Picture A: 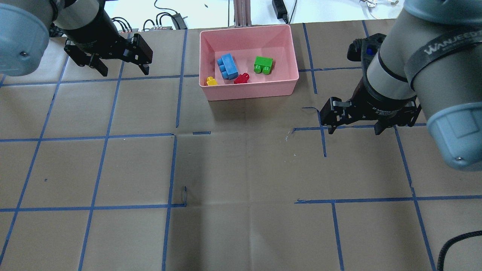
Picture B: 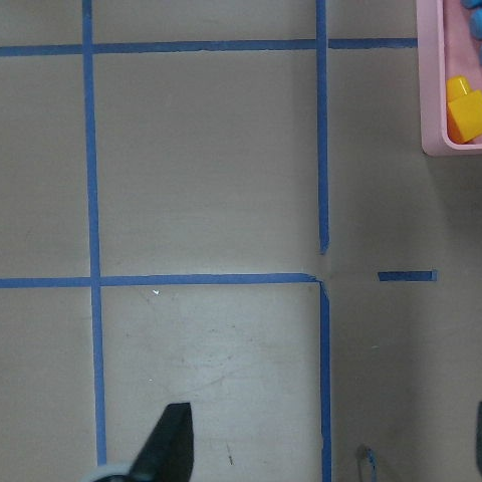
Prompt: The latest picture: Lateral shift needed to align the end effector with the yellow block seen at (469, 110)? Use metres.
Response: 0.135 metres right.

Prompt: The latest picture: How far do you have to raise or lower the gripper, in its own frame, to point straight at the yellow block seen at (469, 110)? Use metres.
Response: 0.146 metres up.

